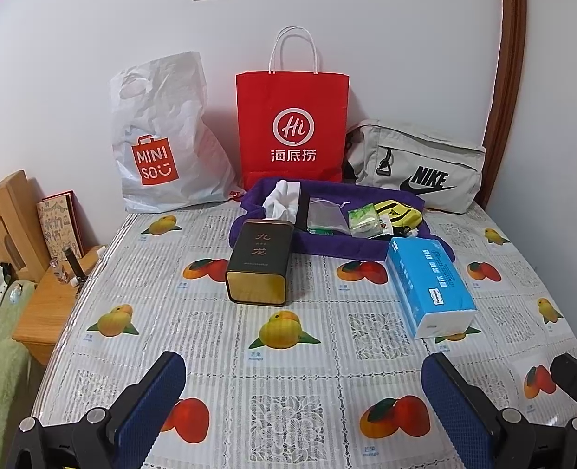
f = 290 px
The depth of the point at 421,278 is 34.8 centimeters.
The camera is separated from the point at 196,219 by 56.0 centimeters.
Seen from the camera, of the point at 188,426 and the point at 216,222 the further one is the point at 216,222.
From the camera's viewpoint, the farther of the point at 126,250 and the point at 260,127 is the point at 260,127.
The distance from the camera to the point at 486,63 is 56.8 centimeters.
